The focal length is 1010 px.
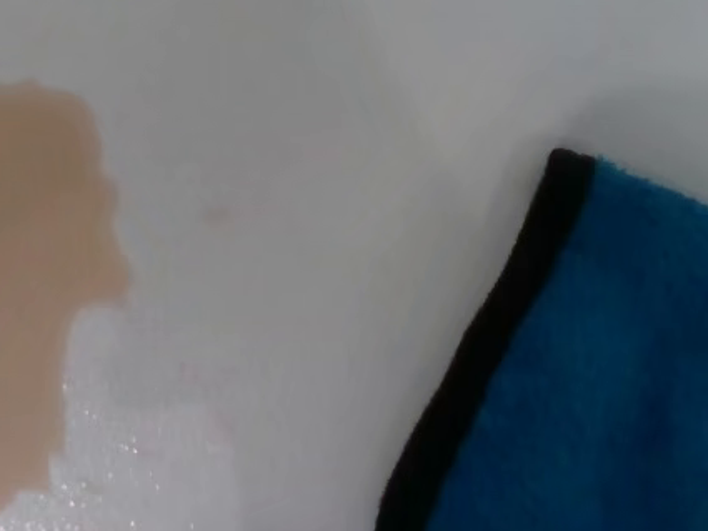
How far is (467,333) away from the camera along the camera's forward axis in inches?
7.86

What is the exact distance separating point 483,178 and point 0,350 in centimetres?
9.9

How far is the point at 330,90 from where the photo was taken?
0.666 feet

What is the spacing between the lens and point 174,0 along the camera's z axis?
0.202m

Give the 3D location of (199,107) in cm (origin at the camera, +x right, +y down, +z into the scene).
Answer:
(-3.1, -3.2, 20.0)

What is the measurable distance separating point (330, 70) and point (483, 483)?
8.6 cm

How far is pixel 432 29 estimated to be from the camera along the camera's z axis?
0.206 metres

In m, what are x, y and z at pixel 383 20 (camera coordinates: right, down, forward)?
(0.006, -0.050, 0.205)

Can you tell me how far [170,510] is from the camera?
0.629 feet

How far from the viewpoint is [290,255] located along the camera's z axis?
19.9 centimetres

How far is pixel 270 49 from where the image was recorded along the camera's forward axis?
0.203m

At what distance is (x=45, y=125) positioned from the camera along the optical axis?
197 mm

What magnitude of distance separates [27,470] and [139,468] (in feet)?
0.066

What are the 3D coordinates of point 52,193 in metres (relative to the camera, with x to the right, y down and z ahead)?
(-0.058, -0.014, 0.196)

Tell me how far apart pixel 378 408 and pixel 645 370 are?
2.03 inches

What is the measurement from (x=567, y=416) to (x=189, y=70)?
100mm

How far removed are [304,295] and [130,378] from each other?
37 mm

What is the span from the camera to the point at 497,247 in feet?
0.665
